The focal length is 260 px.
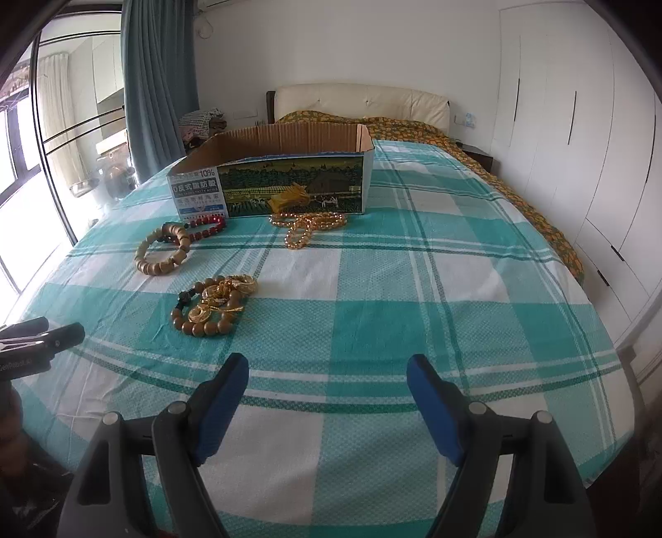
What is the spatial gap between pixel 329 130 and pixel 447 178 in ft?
0.83

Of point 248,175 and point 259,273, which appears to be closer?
point 259,273

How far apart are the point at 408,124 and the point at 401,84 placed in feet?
1.63

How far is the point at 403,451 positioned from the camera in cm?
12.5

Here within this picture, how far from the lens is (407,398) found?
151 mm

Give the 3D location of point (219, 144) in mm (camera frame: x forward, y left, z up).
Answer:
(418, 212, 282)

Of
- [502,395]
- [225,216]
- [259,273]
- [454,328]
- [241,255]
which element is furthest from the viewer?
[225,216]

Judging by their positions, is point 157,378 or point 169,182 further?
point 169,182

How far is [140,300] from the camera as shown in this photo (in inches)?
8.64

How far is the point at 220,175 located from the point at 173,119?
6.234 feet

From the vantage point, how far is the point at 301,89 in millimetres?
1785

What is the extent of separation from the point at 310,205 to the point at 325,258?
0.10 meters

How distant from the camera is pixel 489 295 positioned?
0.700 ft

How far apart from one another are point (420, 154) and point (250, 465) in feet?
2.29

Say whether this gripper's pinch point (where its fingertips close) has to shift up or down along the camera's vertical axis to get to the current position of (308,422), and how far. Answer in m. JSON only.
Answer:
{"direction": "down", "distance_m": 0.048}

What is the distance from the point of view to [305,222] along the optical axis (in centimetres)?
30.2

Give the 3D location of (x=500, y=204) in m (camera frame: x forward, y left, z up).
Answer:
(0.356, -0.308, 0.145)

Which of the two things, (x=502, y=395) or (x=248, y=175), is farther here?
(x=248, y=175)

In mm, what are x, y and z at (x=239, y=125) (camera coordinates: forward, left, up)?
(2137, 891, 1662)

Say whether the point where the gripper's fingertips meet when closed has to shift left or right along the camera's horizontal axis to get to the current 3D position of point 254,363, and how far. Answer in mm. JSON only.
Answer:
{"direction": "left", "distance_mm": 53}

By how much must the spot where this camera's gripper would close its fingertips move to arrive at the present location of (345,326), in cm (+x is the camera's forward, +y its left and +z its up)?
(6.7, -1.4, 0.5)

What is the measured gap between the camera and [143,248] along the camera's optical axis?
0.27 m

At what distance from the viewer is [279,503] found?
0.336ft

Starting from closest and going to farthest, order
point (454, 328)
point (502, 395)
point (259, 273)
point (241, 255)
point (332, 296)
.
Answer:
point (502, 395) < point (454, 328) < point (332, 296) < point (259, 273) < point (241, 255)

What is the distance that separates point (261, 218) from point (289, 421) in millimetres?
263

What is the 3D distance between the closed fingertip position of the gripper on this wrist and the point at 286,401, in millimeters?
52

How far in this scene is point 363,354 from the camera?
0.18 m
